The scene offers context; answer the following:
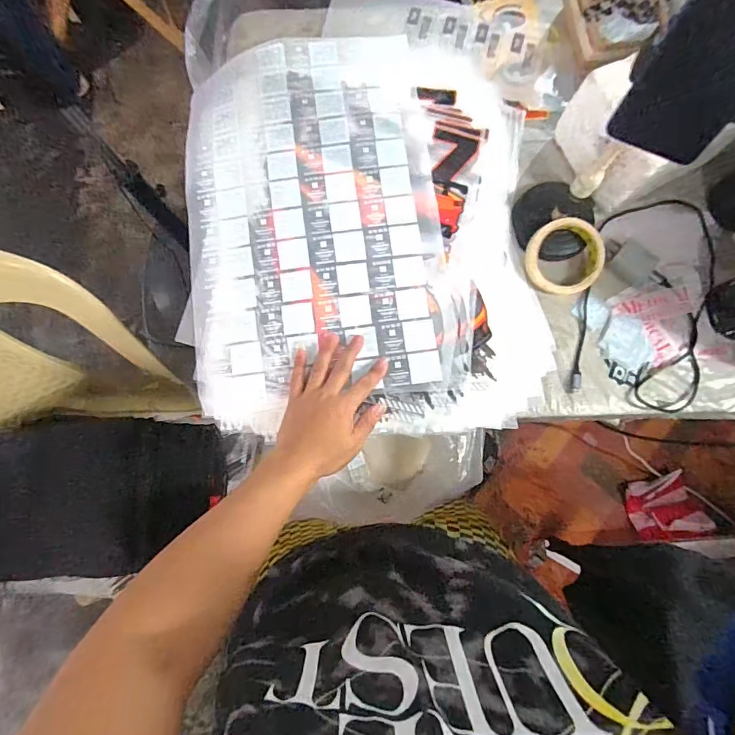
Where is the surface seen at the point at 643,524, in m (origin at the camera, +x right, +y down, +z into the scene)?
(0.789, 0.448, 1.300)

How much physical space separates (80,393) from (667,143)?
0.94m

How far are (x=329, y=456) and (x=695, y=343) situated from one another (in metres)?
0.50

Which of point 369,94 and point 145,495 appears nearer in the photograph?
point 369,94

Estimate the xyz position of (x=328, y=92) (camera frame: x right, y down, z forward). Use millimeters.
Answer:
(-52, -372, 614)

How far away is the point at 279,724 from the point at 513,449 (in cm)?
120.1

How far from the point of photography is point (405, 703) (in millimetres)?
230

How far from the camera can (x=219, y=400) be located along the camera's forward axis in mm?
559

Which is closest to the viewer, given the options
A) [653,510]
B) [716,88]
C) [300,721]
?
[300,721]

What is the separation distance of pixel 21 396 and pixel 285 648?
0.72 meters

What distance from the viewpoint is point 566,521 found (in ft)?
4.32

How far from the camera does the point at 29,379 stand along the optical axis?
757 mm

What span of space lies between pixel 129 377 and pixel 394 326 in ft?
1.90

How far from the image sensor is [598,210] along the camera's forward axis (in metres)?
0.62

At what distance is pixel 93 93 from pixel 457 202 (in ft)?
5.09

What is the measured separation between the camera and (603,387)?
58.7cm

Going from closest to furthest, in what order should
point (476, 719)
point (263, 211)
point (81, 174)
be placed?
point (476, 719) < point (263, 211) < point (81, 174)

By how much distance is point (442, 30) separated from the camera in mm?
655

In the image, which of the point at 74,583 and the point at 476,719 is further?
the point at 74,583

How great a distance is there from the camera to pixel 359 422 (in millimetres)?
524

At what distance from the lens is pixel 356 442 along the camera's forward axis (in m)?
0.50

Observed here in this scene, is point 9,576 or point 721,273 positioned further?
point 9,576

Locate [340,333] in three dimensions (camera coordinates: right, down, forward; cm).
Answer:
(-3.3, -4.2, 56.2)
